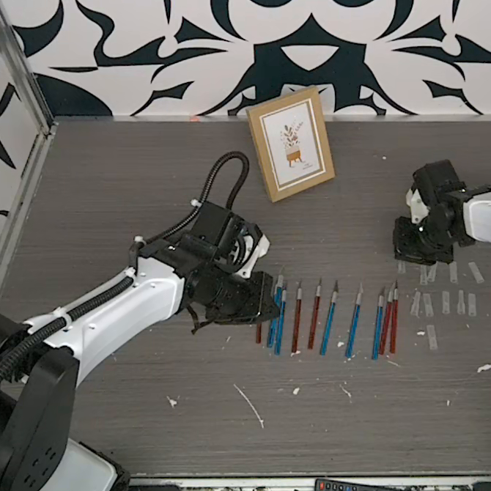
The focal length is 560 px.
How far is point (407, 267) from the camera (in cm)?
99.6
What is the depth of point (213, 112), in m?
1.26
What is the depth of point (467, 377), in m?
0.88
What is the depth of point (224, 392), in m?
0.86
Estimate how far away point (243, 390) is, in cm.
86.7
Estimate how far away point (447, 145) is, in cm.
122.1
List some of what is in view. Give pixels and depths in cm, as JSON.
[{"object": "red knife capped", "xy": [311, 333], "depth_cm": 91.9}, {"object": "wooden picture frame", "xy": [289, 136], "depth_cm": 106.2}]
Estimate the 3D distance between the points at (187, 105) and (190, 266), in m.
0.67
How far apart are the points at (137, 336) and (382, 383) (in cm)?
46.2
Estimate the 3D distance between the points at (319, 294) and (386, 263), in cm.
14.0
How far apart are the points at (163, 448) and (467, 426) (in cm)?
45.4
